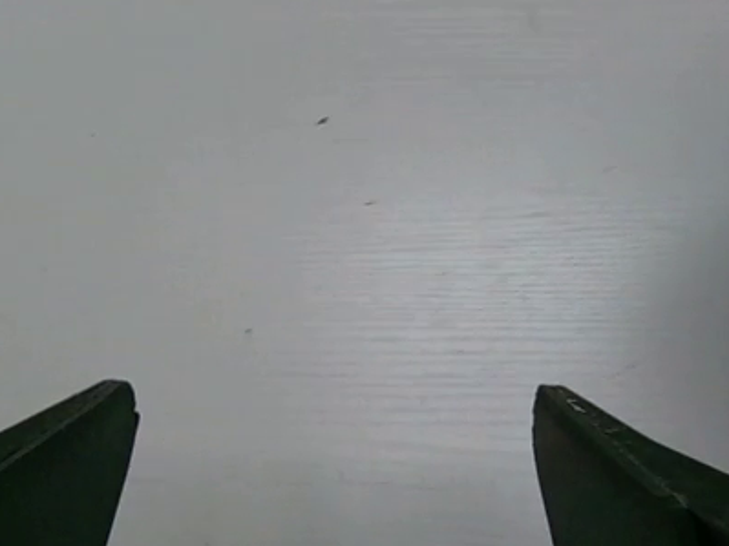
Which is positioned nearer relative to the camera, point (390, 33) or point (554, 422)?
point (554, 422)

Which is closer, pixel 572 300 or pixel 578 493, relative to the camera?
pixel 578 493

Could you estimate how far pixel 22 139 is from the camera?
33.2 centimetres

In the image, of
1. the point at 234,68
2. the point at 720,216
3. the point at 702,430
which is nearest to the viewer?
the point at 702,430

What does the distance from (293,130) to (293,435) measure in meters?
0.133

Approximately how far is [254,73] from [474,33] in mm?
100

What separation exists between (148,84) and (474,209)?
16.0 cm

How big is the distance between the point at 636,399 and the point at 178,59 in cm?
24.9

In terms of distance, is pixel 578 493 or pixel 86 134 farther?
pixel 86 134

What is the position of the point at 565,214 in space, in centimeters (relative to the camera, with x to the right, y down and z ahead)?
(8.2, -2.4, 29.6)

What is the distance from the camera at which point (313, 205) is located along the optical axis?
308mm

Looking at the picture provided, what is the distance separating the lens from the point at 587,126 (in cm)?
30.7

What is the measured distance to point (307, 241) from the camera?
0.303 meters

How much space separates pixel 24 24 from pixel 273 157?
14.8 cm

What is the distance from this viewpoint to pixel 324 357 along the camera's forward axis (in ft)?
0.944

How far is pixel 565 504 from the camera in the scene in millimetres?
125

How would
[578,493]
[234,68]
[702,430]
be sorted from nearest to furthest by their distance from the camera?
[578,493], [702,430], [234,68]

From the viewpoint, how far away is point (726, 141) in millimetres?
299

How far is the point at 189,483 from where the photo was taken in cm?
27.8

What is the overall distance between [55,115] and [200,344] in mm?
133

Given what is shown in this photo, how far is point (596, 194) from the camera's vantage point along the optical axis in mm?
297

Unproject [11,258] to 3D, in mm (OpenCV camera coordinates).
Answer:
(-156, -6, 315)

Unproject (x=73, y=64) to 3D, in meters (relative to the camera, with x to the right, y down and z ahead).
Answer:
(-0.137, -0.098, 0.342)
